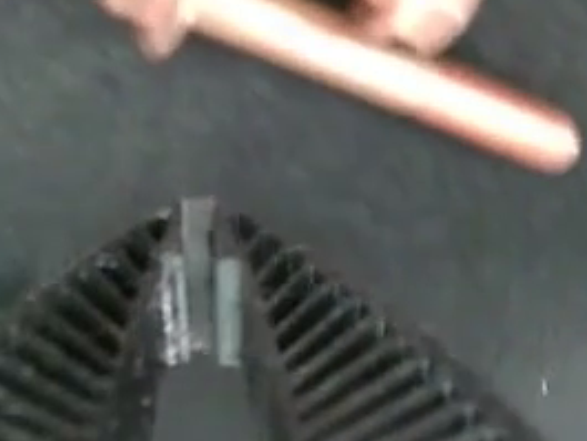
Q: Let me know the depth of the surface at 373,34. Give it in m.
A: 0.138
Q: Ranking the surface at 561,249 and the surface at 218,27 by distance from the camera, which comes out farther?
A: surface at 561,249
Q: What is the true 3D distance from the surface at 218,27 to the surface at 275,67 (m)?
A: 0.015
